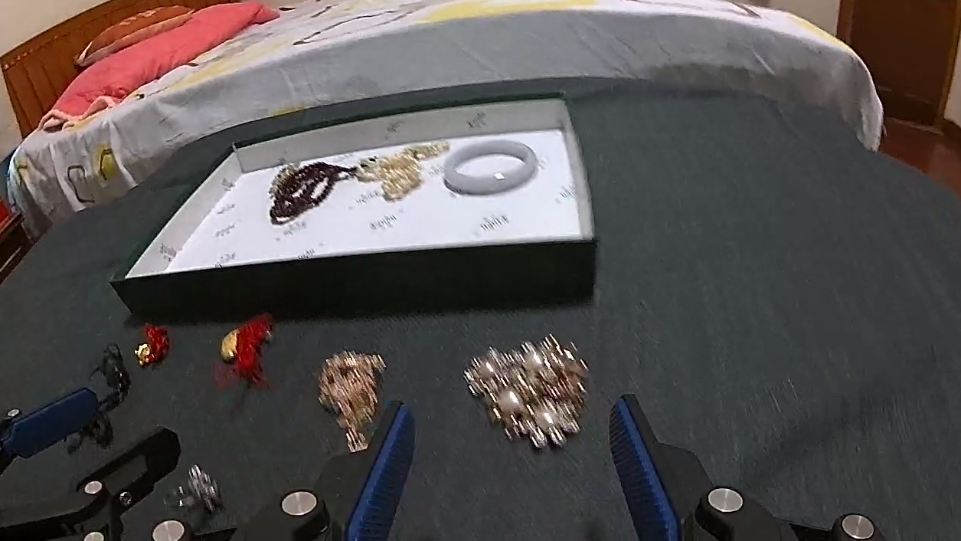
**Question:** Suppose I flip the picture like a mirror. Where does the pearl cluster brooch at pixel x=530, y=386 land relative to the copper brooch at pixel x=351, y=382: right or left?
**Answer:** left

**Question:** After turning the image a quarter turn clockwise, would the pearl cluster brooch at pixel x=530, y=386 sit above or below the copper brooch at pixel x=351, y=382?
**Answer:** below

